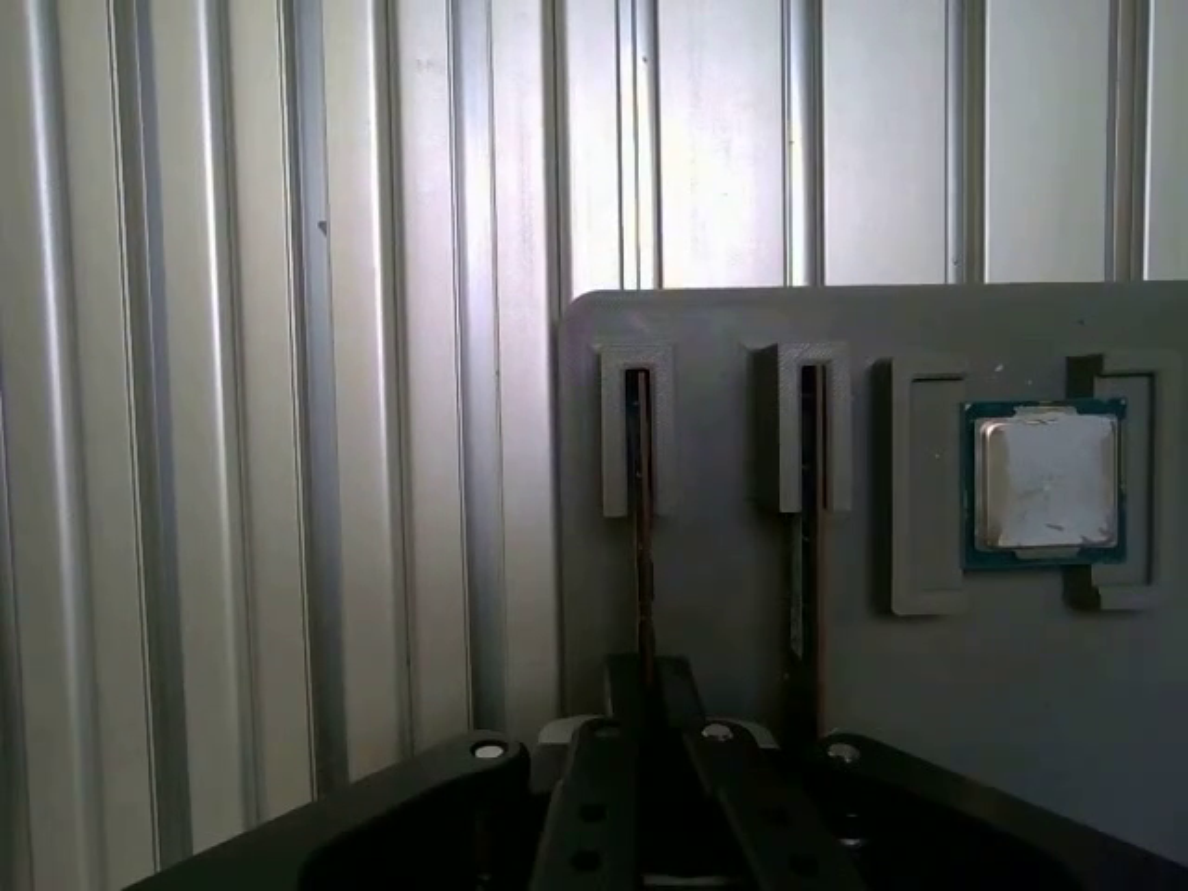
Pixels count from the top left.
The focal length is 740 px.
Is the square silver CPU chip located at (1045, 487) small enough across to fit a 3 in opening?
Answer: Yes
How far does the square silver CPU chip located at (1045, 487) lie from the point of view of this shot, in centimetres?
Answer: It's about 16 cm away.
